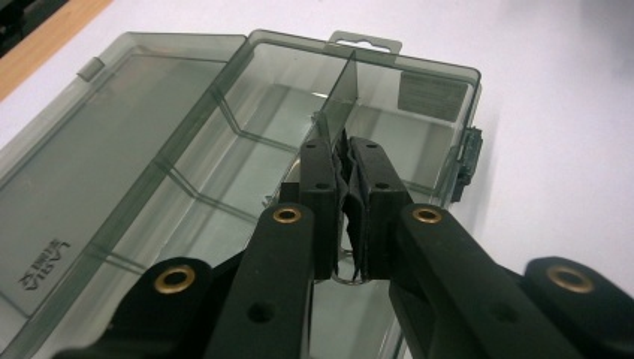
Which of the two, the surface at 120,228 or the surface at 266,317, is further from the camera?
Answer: the surface at 120,228
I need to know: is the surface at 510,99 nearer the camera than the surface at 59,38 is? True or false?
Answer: true
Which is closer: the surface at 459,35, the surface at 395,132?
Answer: the surface at 395,132
